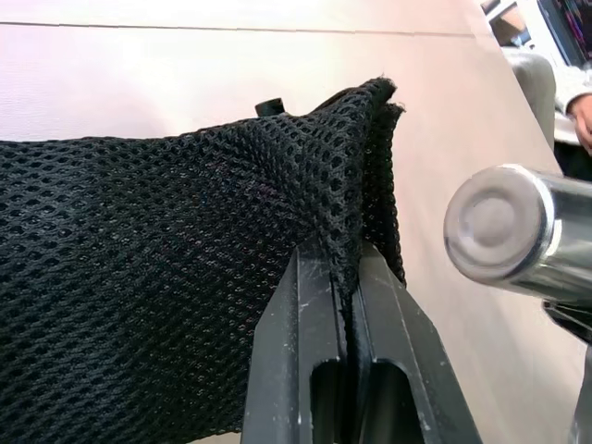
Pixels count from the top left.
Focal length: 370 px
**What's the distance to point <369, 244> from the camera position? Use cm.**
7.4

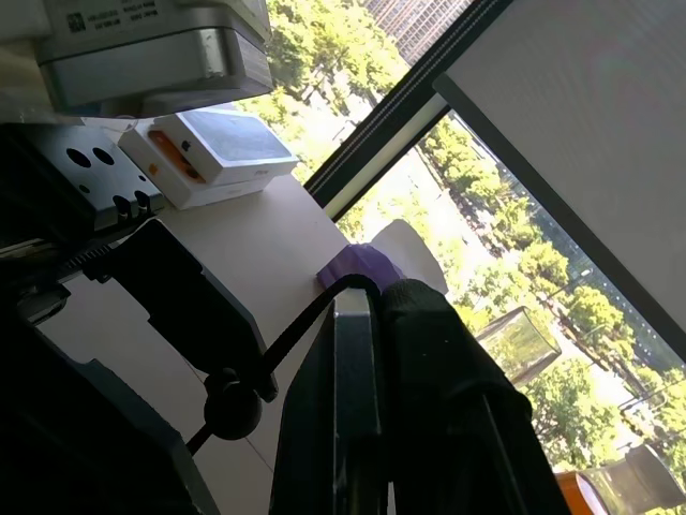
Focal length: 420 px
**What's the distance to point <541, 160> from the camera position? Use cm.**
73.8

